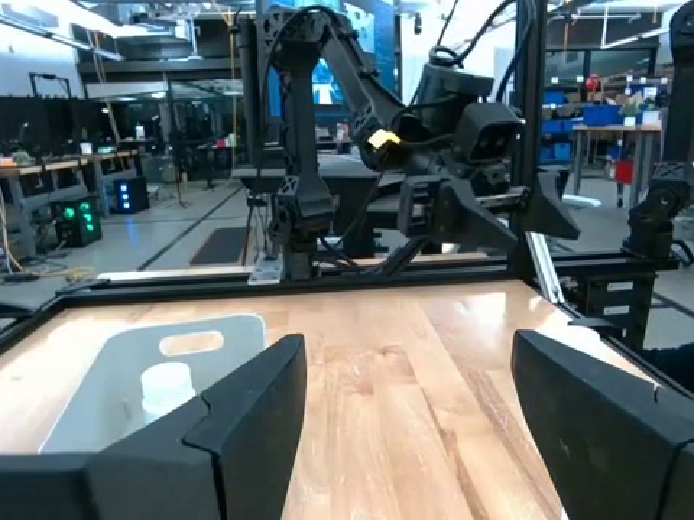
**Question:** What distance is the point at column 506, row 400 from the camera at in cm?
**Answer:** 43cm

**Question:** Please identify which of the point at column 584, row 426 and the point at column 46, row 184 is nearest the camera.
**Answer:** the point at column 584, row 426

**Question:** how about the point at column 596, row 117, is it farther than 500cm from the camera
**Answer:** no

